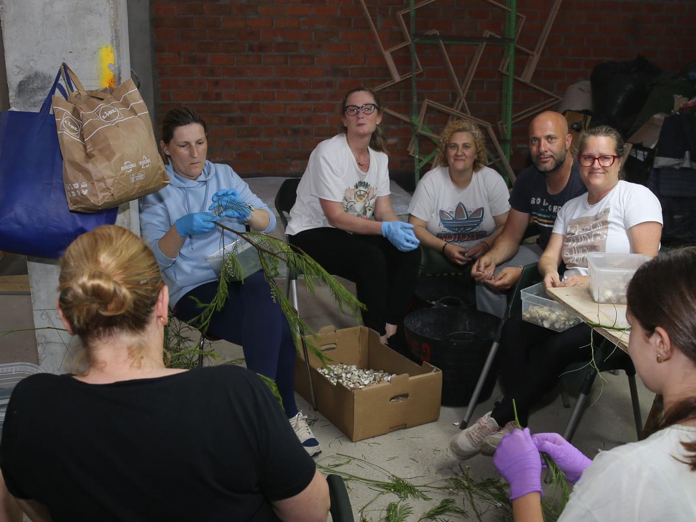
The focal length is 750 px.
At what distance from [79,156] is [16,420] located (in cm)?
124

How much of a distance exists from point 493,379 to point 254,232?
1332 millimetres

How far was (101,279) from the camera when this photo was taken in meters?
1.23

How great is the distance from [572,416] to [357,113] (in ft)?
5.73

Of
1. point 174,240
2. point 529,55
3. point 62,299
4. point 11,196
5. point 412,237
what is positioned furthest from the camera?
point 529,55

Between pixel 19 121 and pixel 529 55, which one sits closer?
pixel 19 121

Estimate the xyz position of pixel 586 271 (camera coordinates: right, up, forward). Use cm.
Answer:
(89, -4, 283)

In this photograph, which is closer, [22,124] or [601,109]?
[22,124]

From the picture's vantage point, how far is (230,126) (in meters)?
6.43

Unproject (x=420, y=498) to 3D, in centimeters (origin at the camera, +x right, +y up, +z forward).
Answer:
(26, -85, 263)

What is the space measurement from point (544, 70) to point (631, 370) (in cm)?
449

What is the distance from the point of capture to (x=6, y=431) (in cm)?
121

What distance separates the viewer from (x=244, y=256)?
2.78 meters

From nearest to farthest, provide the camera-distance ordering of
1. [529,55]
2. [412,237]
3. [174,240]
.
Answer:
1. [174,240]
2. [412,237]
3. [529,55]

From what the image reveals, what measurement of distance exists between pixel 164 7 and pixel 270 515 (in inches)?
218

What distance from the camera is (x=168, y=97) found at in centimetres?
626

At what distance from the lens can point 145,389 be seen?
1166mm

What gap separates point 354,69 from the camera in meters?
6.45

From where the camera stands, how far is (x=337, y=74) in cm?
644

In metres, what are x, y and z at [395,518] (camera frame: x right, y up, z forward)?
(0.16, -0.87, 2.47)

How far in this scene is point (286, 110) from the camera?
21.3 ft

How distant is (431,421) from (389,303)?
0.63 meters

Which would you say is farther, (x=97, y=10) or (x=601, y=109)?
(x=601, y=109)
